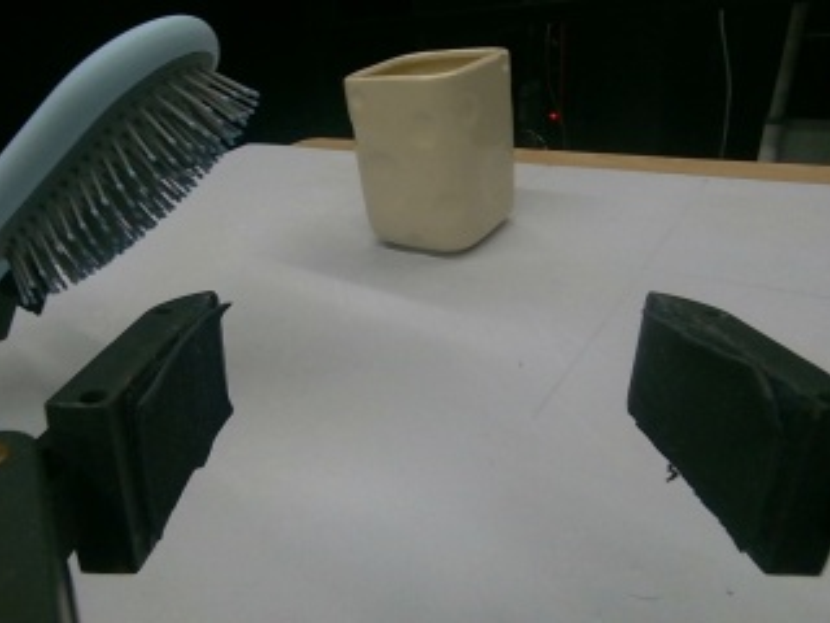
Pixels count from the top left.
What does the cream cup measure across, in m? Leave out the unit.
0.095
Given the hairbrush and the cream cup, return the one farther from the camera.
cream cup
